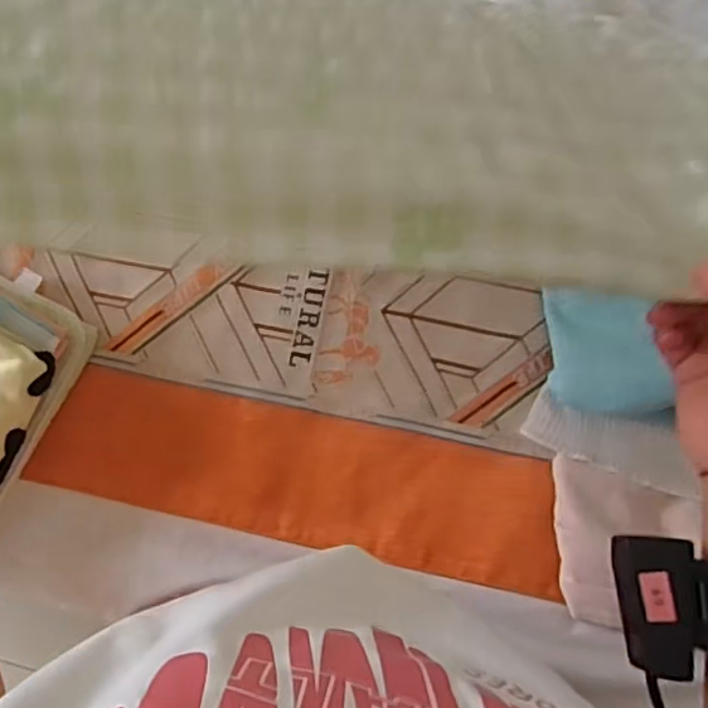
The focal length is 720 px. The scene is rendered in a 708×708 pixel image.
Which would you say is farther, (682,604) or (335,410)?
(335,410)

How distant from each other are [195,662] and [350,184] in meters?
0.246

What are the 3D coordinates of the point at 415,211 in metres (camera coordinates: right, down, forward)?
(0.026, -0.070, 0.391)

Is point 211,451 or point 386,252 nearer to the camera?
point 386,252

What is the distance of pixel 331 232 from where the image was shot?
1.258 feet

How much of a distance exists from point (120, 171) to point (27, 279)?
413 mm

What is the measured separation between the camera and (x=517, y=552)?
0.715m

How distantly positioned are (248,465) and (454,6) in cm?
41.1

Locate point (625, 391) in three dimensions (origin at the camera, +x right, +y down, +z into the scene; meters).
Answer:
(0.234, 0.039, 0.733)

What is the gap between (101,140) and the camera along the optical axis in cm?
34.6

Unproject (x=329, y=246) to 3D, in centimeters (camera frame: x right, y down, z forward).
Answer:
(-1.7, -5.4, 38.4)

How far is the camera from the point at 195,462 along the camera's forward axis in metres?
0.690

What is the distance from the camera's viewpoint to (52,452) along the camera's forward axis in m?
0.669

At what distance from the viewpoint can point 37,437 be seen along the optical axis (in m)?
0.668

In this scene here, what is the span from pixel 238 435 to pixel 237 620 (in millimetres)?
439

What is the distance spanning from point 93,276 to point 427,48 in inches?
16.15

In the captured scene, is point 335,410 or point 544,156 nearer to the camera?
point 544,156

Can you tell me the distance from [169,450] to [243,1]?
1.356 ft

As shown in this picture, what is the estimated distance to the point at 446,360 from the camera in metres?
0.747

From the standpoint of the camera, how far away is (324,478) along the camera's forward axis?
70.6 cm

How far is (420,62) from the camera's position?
1.465 feet
